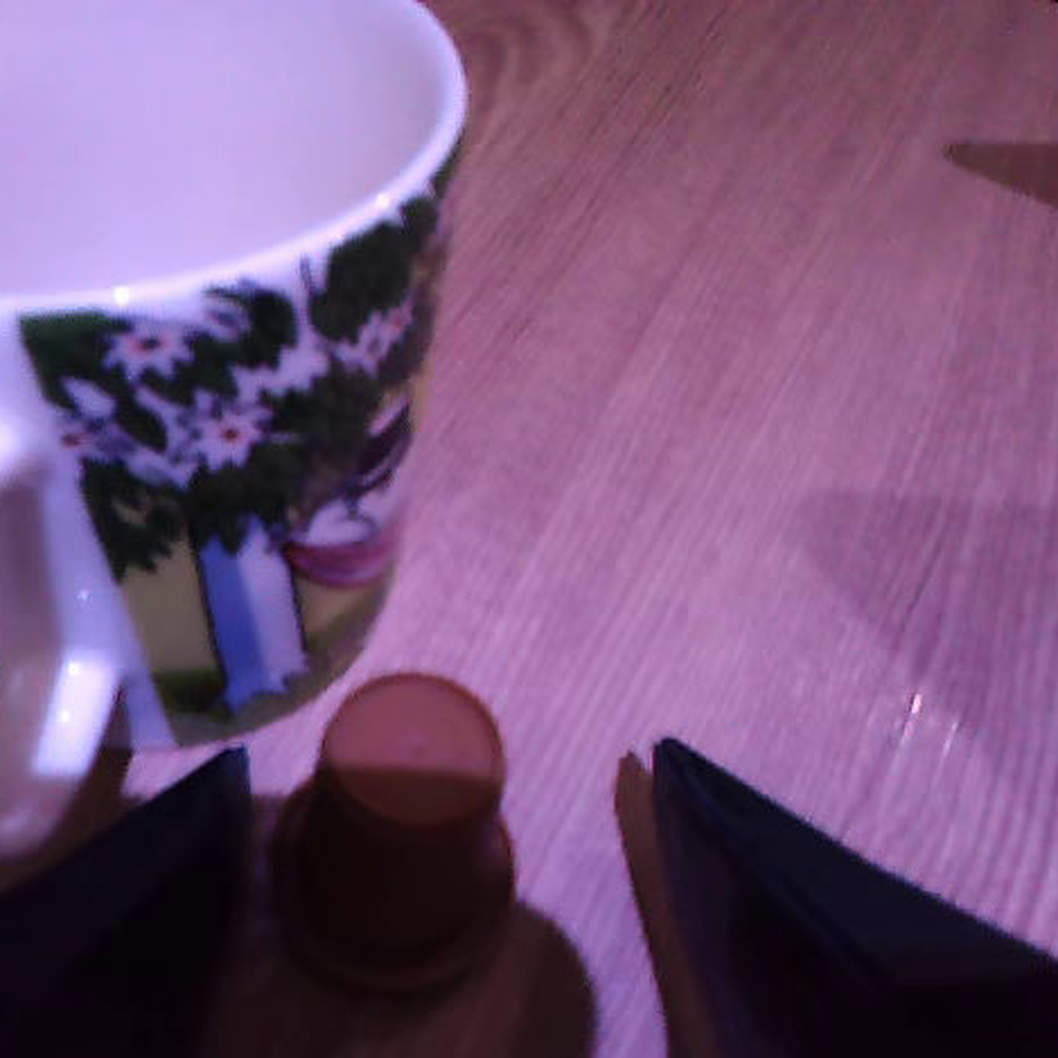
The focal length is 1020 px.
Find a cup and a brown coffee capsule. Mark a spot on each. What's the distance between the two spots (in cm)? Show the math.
Cup: at (75, 271), depth ≈ 15.2 cm
Brown coffee capsule: at (391, 847), depth ≈ 10.3 cm
Difference in the image plane ≈ 8.5 cm
Depth difference = 15.2 - 10.3 = 4.9 cm
Distance = √(difference in the image plane² + depth difference²) = √(8.5² + 4.9²) = 9.8 cm
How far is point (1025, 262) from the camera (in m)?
0.23
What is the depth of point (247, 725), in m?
0.14
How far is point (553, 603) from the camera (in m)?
0.16
